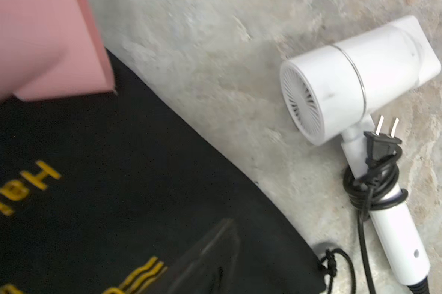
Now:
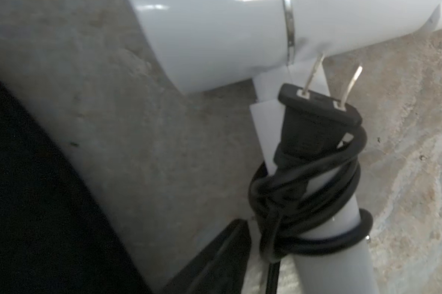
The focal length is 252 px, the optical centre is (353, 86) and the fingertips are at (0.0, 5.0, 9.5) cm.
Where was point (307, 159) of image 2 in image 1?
[381, 161]
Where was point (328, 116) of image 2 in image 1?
[388, 141]
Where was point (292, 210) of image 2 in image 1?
[378, 186]
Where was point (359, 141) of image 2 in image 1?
[399, 151]
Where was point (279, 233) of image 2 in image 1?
[371, 199]
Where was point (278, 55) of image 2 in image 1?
[359, 119]
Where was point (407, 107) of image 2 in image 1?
[408, 130]
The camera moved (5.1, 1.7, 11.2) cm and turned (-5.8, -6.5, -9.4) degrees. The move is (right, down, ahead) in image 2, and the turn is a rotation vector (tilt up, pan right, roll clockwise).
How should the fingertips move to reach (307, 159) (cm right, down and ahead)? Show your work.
Same point in image 1: (381, 161)
Lens distortion: small
Corrected for the turn = (381, 161) rotated by (5.8, 6.5, 9.4) degrees = (399, 141)
Disparity in x = 399 - 307 = 92 px
Pixels from centre = 399 - 353 = 46 px
Depth = (focal length * move right - pixels from centre * move ahead) / disparity = (252 * 5.1 - 46 * 11.2) / 92 = (1285.2 - 515.2) / 92 = 770 / 92 = 8.4 cm
Right of the camera = (x - centre x) * depth / focal length = (307 - 353) * 8.4 / 252 = -1.5 cm
Down from the camera = (y - centre y) * depth / focal length = (159 - 86) * 8.4 / 252 = 2.4 cm
Offset = (right, down, depth) - fingertips = (-1.5, 2.4, 8.4) - (0.0, 5.0, 9.5) = (-1.5, -2.6, -1.1) cm
Is that point where the fingertips would close? no
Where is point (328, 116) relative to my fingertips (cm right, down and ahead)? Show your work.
Same point in image 1: (388, 141)
Lens distortion: small
Corrected for the turn = (388, 141) rotated by (5.8, 6.5, 9.4) degrees = (409, 123)
Disparity in x = 409 - 328 = 81 px
Pixels from centre = 409 - 353 = 56 px
Depth = (focal length * move right - pixels from centre * move ahead) / disparity = (252 * 5.1 - 56 * 11.2) / 81 = (1285.2 - 627.2) / 81 = 658 / 81 = 8.1 cm
Right of the camera = (x - centre x) * depth / focal length = (328 - 353) * 8.1 / 252 = -0.8 cm
Down from the camera = (y - centre y) * depth / focal length = (116 - 86) * 8.1 / 252 = 1.0 cm
Offset = (right, down, depth) - fingertips = (-0.8, 1.0, 8.1) - (0.0, 5.0, 9.5) = (-0.8, -4.0, -1.4) cm
Is that point where the fingertips would close? no
